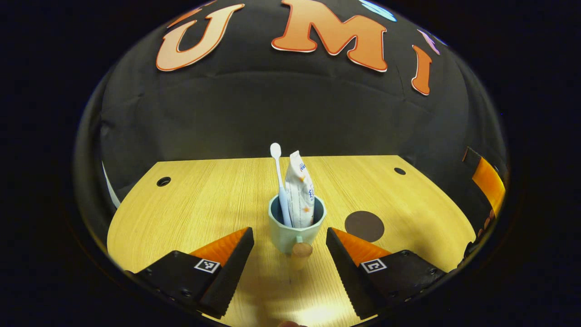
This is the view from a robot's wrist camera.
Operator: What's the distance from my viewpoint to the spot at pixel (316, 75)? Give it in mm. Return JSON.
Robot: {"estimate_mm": 340}
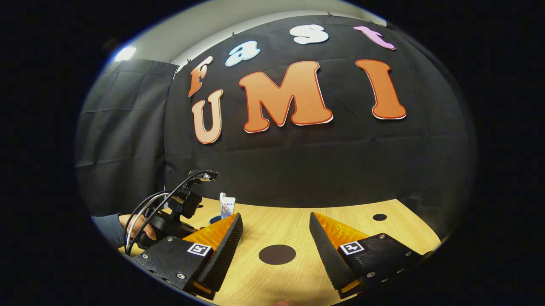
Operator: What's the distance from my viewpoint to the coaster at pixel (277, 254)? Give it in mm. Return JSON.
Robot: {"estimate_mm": 255}
